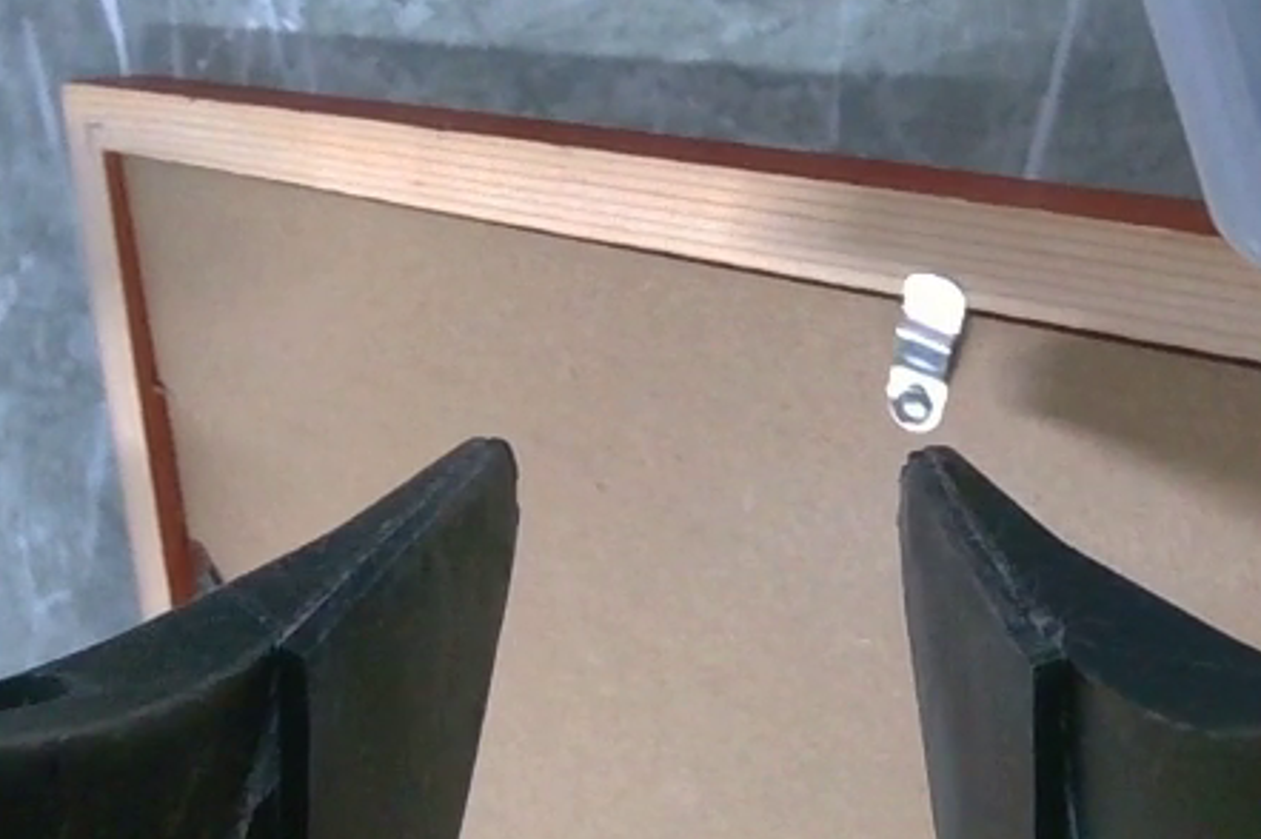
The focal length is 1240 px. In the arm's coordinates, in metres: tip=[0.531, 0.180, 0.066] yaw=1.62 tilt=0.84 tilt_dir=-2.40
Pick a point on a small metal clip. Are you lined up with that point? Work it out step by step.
Small metal clip: pixel (931, 292)
Going straight down, the gripper lands at: (864, 389)
Offset right in the picture ≈ 0.012 m
Offset up in the picture ≈ 0.017 m
Picture right, in the arm's axes = (cos(yaw), sin(yaw)) = (cos(1.62), sin(1.62)) = (-0.049, 0.999)
Picture up, in the arm's axes = (-sin(yaw), cos(yaw)) = (-0.999, -0.049)
Move = offset right * picture right + offset up * picture up = 0.012 * (-0.049, 0.999) + 0.017 * (-0.999, -0.049) = (-0.018, 0.011) m
Goal = tip + move = (0.531, 0.180) + (-0.018, 0.011) = (0.513, 0.191) m
Length of the move = sqrt((-0.018)^2 + 0.011^2) = 0.021 m
Lined up (within 0.02 m)? 0.021 >= 0.02, so no
